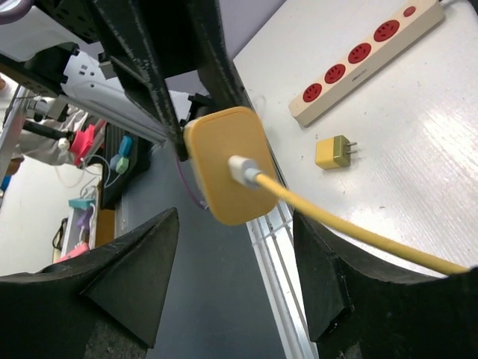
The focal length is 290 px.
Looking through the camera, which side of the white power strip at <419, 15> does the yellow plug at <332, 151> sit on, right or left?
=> left
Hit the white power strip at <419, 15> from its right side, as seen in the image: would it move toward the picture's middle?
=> yes
